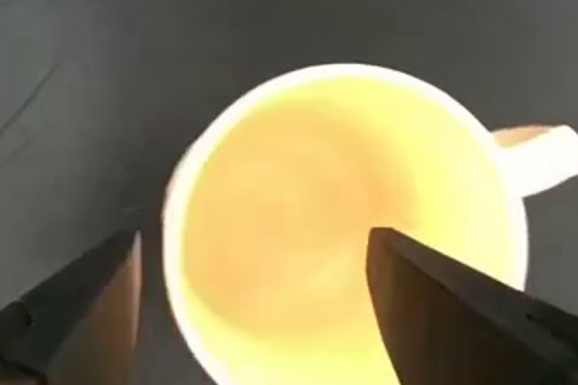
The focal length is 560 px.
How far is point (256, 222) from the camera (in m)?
0.219
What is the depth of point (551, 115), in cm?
23.8
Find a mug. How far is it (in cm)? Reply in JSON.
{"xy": [346, 153], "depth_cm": 21.3}
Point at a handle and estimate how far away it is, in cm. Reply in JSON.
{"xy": [542, 148], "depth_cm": 15.1}
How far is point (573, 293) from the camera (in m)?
0.236
